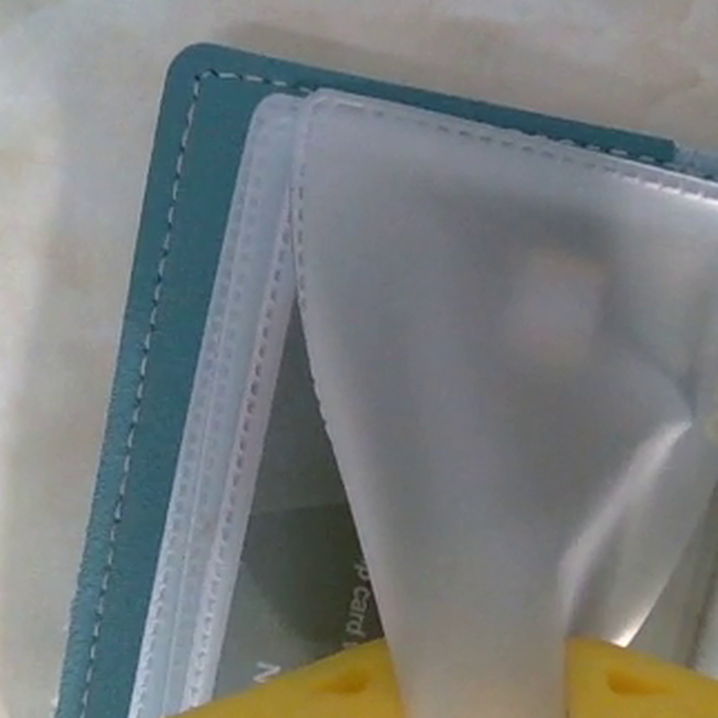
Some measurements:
In the comparison of the card holder at (x=130, y=479) and the grey credit card at (x=298, y=574), the gripper's nearest is the grey credit card.
